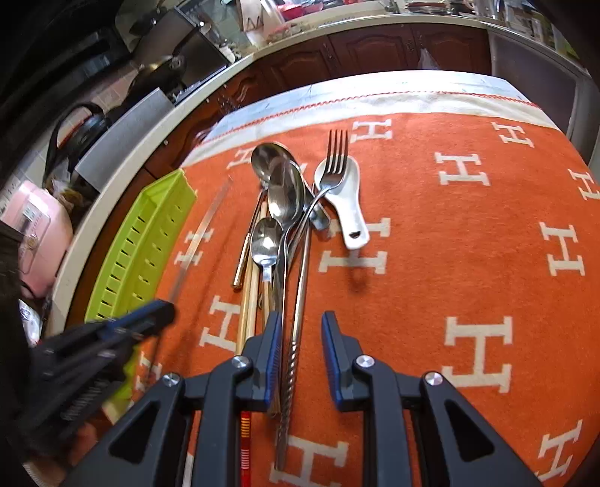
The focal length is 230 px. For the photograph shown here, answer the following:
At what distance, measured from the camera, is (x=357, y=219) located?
14.6cm

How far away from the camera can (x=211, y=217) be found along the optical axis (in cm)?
24.7

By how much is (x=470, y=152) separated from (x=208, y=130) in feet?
2.264

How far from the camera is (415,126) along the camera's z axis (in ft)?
0.643

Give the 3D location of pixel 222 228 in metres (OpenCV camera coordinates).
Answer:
(-0.081, -0.031, 0.228)

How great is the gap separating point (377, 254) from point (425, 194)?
0.212 feet

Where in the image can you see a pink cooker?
(33,232)

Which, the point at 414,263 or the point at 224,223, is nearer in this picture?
the point at 414,263

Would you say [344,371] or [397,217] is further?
[397,217]

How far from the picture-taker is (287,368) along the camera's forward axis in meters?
0.129

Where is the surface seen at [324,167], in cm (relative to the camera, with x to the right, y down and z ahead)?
(2.2, -8.2, 19.5)

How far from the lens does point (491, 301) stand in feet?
0.328

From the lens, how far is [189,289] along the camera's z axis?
204 mm

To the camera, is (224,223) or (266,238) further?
(224,223)

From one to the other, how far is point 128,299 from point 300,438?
0.209 m

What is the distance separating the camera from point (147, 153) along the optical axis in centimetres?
39.3

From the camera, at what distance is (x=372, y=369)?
0.233ft

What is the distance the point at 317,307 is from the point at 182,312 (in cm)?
13.4
